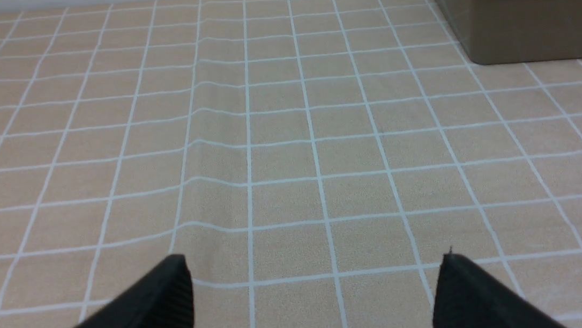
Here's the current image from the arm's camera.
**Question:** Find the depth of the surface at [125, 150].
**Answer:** 33.9 centimeters

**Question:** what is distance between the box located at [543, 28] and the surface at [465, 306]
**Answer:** 35.7 centimeters

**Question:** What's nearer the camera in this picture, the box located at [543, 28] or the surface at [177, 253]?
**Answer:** the surface at [177, 253]

